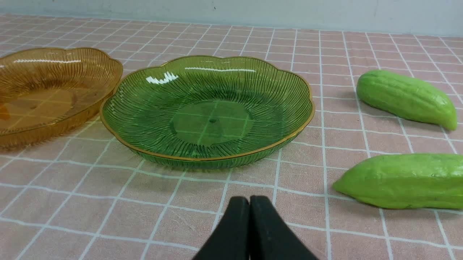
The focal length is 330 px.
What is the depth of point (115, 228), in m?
0.280
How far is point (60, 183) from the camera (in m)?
0.326
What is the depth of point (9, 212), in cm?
29.6
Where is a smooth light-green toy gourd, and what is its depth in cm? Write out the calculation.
Pixel: (396, 93)
Endpoints: (403, 118), (414, 78)
Apparent size = √((414 − 403)² + (118 − 78)²) = 41 px
True size ≈ 5.3 cm
Depth = focal length × true size ÷ apparent size = 330 × 5.3 ÷ 41 = 42.7 cm
